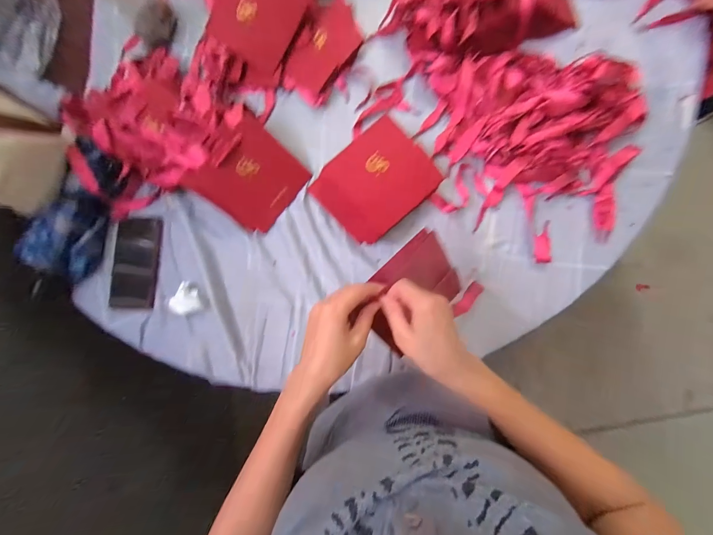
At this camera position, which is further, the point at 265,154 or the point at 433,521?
the point at 265,154

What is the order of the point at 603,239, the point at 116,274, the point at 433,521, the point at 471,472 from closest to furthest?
1. the point at 433,521
2. the point at 471,472
3. the point at 603,239
4. the point at 116,274

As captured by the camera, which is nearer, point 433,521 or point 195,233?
point 433,521

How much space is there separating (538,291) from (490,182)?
7.58 inches

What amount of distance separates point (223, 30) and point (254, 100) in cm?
11.8

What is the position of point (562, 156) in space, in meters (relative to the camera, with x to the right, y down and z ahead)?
(0.327, -0.176, 0.480)

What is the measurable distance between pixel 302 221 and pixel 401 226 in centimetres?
17.1

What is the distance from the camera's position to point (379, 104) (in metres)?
0.544

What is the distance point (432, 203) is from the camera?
51.1cm

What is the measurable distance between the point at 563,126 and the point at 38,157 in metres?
0.845

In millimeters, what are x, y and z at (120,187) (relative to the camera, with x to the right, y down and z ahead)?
(-426, -144, 546)

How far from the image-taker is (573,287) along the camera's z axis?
47.3 cm

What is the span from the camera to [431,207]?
51.1cm

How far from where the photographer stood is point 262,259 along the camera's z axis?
0.521m

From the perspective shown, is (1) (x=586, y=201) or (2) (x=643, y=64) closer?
(1) (x=586, y=201)

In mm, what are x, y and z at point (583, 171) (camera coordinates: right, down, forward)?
(370, -157, 494)

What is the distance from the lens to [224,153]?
0.475m

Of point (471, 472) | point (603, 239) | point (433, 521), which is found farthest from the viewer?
point (603, 239)

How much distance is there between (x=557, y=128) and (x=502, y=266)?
0.753 ft

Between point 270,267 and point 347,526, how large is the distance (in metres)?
0.387

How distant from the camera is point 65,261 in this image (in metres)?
0.508

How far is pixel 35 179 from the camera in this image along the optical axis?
49.6 centimetres

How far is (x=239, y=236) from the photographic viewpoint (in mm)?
530
